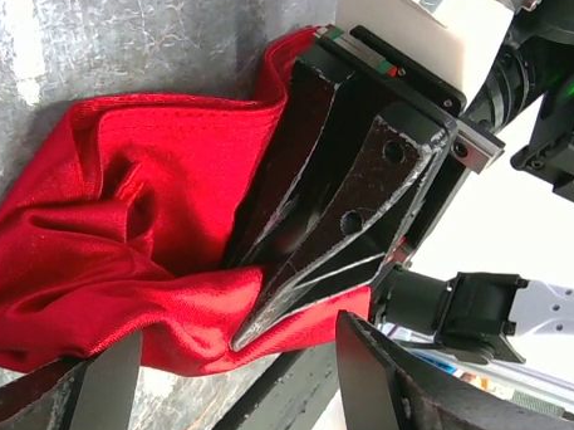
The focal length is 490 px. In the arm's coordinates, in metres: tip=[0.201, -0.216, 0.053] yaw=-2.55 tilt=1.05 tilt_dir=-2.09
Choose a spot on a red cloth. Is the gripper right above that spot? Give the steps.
Red cloth: at (102, 248)
Spot straight below the gripper: (184, 306)
Offset right in the image ~ -0.016 m
Offset up in the image ~ 0.024 m
Image right, in the arm's axes = (cos(yaw), sin(yaw)) = (cos(-2.55), sin(-2.55)) = (-0.830, -0.558)
Image up, in the arm's axes = (-sin(yaw), cos(yaw)) = (0.558, -0.830)
Move = offset right * image right + offset up * image up = -0.016 * (-0.830, -0.558) + 0.024 * (0.558, -0.830) = (0.027, -0.011) m
New position = tip + move = (0.201, -0.216) + (0.027, -0.011) = (0.228, -0.227) m
Distance to move = sqrt(0.027**2 + (-0.011)**2) = 0.029 m
Lined up (within 0.02 m)? 0.029 >= 0.02, so no
